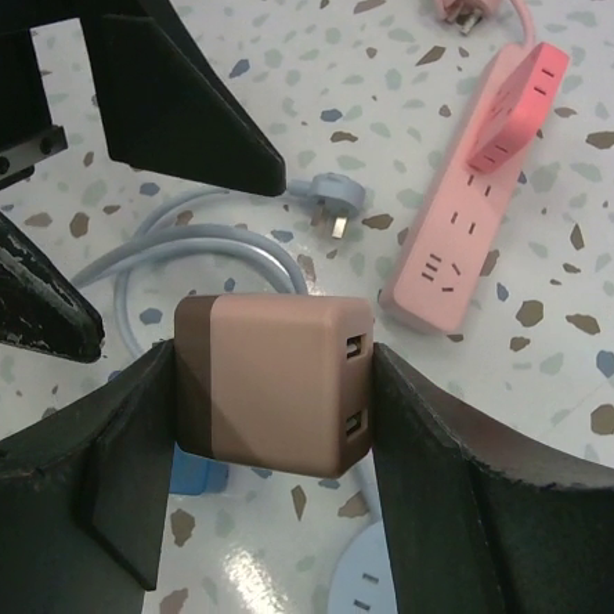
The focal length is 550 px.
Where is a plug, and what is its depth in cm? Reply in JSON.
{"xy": [273, 365], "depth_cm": 12.0}
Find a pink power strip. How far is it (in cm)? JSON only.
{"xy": [429, 289], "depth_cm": 30.9}
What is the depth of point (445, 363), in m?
0.33
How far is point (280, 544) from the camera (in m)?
0.30
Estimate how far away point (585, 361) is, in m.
0.31
